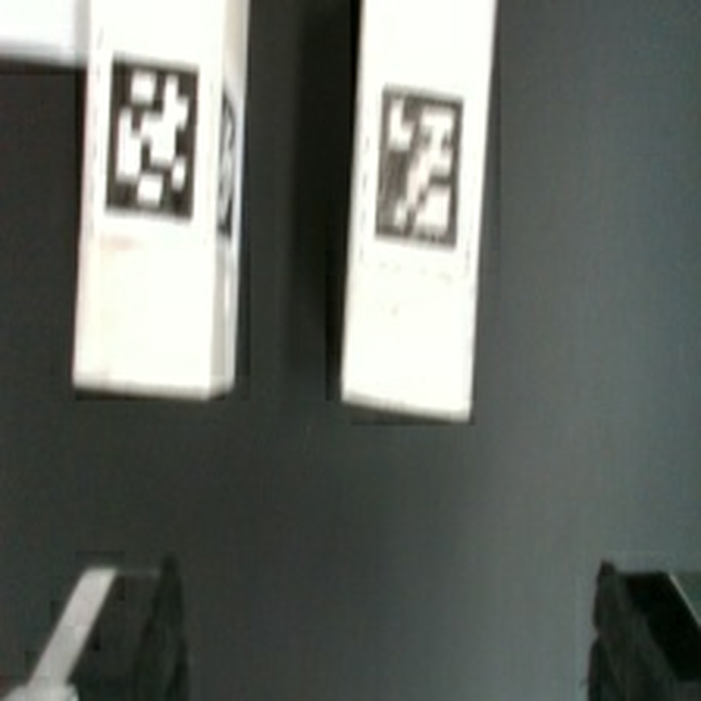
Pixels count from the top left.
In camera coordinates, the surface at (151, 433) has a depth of 141 mm.
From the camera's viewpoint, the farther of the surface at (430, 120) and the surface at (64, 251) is the surface at (64, 251).
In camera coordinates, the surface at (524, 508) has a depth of 148 mm.
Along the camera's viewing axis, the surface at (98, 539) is 140 mm out.
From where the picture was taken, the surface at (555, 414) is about 149 mm away.
